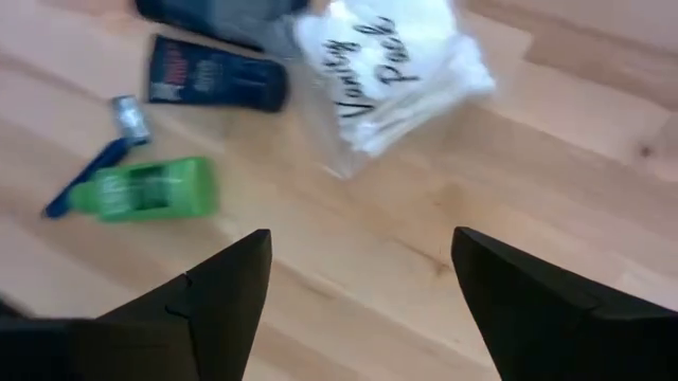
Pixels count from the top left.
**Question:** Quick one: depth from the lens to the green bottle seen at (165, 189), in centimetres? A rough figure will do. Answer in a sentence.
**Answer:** From the lens, the green bottle seen at (165, 189) is about 21cm away.

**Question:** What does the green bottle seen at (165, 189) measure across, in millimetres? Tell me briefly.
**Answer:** Edge to edge, the green bottle seen at (165, 189) spans 34mm.

